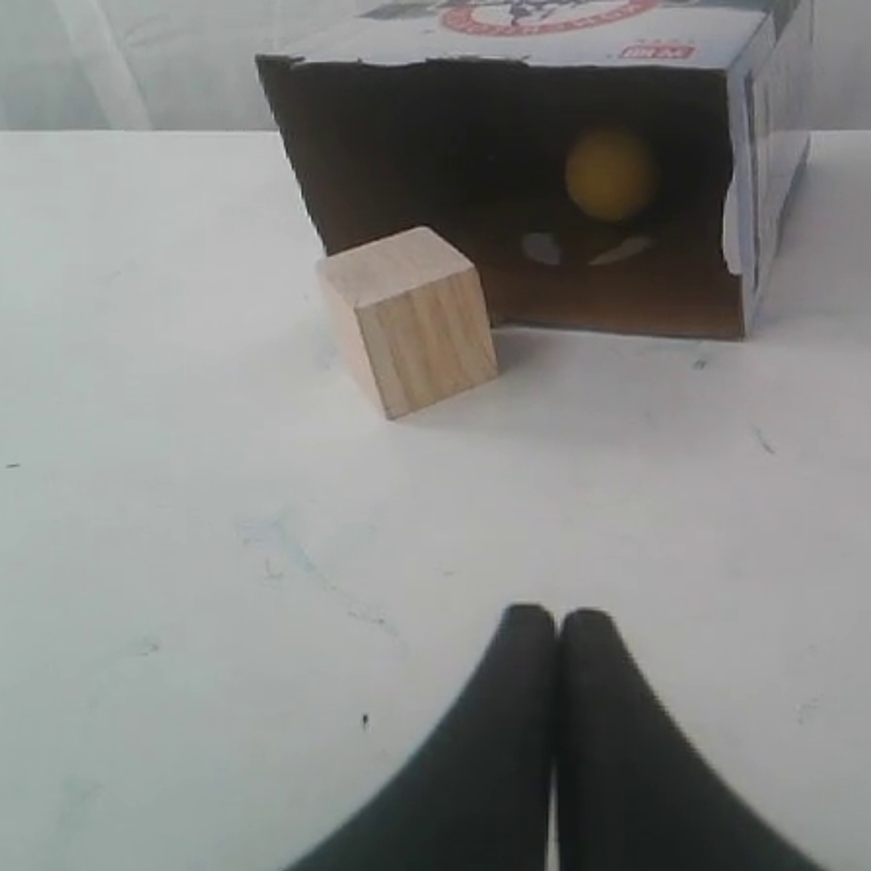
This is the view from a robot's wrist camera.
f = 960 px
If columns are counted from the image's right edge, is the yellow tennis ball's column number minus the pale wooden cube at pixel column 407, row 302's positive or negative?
negative
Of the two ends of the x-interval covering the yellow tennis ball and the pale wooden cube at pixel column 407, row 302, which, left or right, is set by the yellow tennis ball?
right
